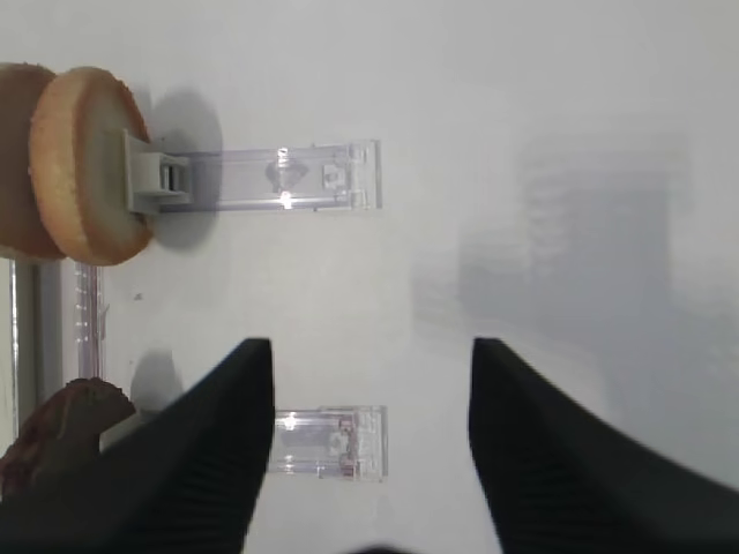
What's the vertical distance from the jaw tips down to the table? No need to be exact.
187 mm

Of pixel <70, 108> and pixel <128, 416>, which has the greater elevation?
Pixel <70, 108>

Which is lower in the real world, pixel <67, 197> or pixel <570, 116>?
Pixel <570, 116>

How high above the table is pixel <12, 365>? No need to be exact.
22 mm

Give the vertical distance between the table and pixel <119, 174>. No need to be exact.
53 mm

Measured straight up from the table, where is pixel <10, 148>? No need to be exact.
82 mm

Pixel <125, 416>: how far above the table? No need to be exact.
25 mm

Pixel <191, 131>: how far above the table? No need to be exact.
0 mm

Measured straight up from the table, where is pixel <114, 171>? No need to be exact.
60 mm

